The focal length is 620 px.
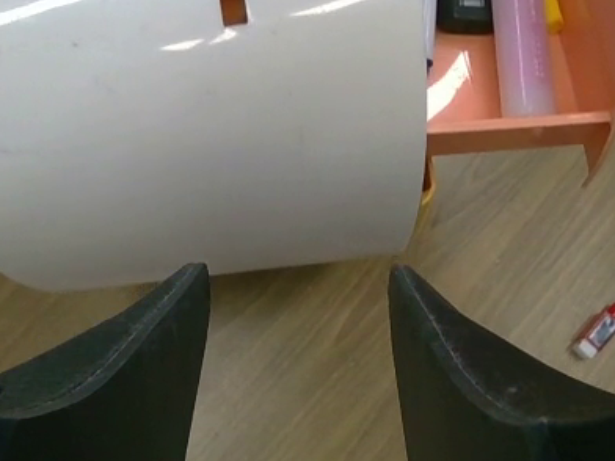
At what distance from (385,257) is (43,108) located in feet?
0.848

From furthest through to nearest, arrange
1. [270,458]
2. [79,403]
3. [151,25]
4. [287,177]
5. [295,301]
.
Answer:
[295,301]
[270,458]
[287,177]
[151,25]
[79,403]

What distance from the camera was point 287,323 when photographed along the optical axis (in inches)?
15.41

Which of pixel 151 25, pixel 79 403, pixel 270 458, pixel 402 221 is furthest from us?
pixel 270 458

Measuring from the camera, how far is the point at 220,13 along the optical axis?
0.585 ft

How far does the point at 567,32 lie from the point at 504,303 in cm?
20.2

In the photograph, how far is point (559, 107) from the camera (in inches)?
9.20

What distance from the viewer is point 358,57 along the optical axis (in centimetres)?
18.3

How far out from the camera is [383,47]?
0.182 m

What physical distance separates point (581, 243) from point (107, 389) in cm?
38.4

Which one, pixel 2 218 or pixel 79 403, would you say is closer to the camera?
pixel 79 403

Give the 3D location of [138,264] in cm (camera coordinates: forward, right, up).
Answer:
(25.0, -6.8, -1.3)

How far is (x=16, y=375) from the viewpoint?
0.086m

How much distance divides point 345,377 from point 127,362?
305mm

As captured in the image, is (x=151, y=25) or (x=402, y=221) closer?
(x=151, y=25)

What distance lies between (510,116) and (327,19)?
82 mm

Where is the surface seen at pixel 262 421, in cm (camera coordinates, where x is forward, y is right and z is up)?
(37.6, -2.7, -11.5)

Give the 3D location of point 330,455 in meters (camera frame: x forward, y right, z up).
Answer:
(0.371, 0.014, -0.134)

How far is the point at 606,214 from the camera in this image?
41.0cm

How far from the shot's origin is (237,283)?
39.8 centimetres

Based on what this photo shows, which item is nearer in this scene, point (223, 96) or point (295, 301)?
point (223, 96)

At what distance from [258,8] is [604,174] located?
326mm

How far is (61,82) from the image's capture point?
18.2cm
